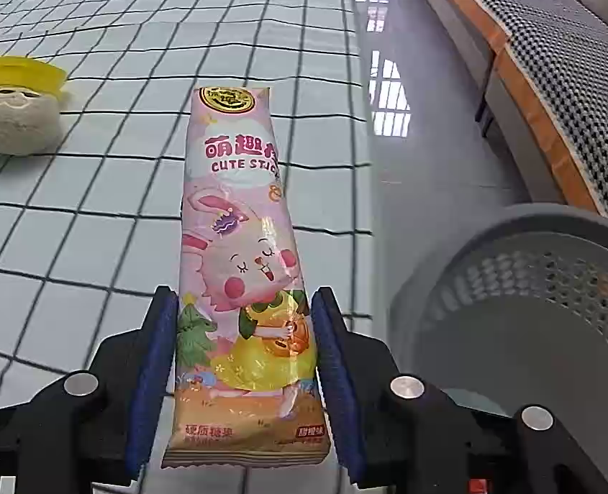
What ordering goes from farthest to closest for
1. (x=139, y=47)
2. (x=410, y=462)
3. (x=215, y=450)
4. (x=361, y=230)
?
(x=139, y=47) → (x=361, y=230) → (x=215, y=450) → (x=410, y=462)

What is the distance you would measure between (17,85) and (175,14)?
0.672 ft

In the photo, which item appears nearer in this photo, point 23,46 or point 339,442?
point 339,442

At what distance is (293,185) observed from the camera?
0.243 meters

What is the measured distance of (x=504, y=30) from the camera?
1071 mm

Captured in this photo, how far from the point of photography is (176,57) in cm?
32.8

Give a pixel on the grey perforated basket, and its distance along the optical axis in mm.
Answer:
[601,344], 305 mm

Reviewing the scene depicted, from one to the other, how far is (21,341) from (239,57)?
0.263 meters

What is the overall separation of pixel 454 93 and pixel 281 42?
148.5cm

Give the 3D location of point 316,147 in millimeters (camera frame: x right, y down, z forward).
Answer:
(8, -60, 263)

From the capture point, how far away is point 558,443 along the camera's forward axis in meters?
0.065

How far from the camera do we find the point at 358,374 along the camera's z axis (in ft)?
0.284

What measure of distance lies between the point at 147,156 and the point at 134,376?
20.4 cm

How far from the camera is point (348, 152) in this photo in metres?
0.259

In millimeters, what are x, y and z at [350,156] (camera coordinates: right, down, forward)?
(28, -53, 258)

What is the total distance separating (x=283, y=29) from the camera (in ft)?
1.171

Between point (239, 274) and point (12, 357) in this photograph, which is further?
point (12, 357)

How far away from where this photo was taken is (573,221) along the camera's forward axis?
27.2cm

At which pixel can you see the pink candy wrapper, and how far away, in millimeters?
(241,272), 114 millimeters
